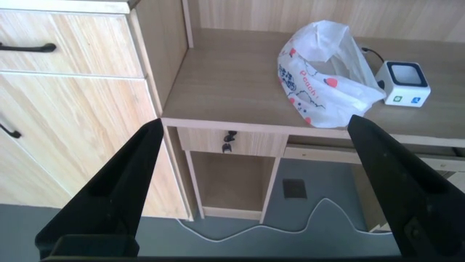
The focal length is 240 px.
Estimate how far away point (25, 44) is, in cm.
41.2
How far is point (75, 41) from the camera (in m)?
0.403
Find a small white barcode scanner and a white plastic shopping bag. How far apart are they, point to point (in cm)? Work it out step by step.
Small white barcode scanner: at (407, 82), depth: about 54.3 cm
White plastic shopping bag: at (319, 76), depth: about 49.0 cm
Gap in the image plane: about 22.3 cm
Depth gap = 54.3 - 49.0 = 5.3 cm
Straight-line distance = sqrt(gap in the image plane^2 + depth gap^2) = sqrt(22.3^2 + 5.3^2) = 22.9 cm
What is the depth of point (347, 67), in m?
0.595
